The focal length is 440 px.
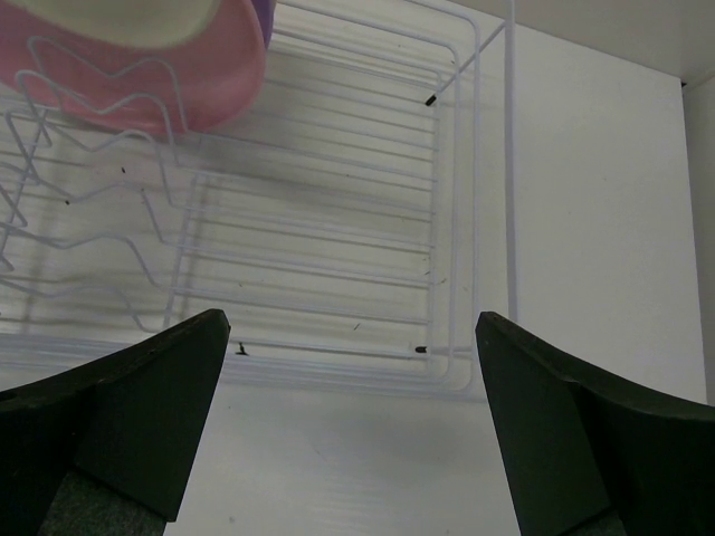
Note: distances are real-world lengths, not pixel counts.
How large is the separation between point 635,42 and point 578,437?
55.6 centimetres

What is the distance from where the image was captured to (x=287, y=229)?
1.174 feet

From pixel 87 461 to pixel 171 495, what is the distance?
0.128 feet

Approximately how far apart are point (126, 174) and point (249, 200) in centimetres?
9.4

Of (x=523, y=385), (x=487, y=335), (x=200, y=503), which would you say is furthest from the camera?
(x=200, y=503)

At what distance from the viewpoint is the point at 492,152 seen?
1.402 ft

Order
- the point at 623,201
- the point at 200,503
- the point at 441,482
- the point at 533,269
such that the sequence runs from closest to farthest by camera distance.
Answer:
the point at 200,503 → the point at 441,482 → the point at 533,269 → the point at 623,201

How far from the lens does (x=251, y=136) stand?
369 mm

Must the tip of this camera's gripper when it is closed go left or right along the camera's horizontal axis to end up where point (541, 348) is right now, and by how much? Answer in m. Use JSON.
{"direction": "right", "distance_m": 0.048}

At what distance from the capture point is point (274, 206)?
36.0 centimetres

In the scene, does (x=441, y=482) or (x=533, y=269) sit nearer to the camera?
(x=441, y=482)

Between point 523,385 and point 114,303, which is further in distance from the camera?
point 114,303

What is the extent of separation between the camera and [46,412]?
7.1cm

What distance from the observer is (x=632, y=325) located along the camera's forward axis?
421 millimetres

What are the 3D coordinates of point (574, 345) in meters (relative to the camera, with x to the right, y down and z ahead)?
(0.190, 0.074, 0.400)

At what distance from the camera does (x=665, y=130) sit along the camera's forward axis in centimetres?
49.7

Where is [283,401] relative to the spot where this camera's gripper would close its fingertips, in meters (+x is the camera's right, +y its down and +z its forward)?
(-0.057, 0.083, 0.177)

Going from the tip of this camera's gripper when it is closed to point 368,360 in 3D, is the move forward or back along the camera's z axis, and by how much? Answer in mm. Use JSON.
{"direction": "forward", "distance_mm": 199}

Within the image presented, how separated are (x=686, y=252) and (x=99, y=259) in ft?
1.817

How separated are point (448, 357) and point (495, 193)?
0.164 metres

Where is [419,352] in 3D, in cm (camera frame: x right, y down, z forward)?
(4.3, 7.2, 36.0)

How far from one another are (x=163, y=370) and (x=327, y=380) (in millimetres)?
238

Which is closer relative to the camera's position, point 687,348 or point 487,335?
point 487,335

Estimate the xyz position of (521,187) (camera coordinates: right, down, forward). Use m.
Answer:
(0.150, -0.076, 0.427)

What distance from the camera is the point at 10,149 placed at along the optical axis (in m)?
0.322

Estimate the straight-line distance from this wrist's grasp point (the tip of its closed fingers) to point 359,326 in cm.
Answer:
20.6

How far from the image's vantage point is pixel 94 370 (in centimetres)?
9.4
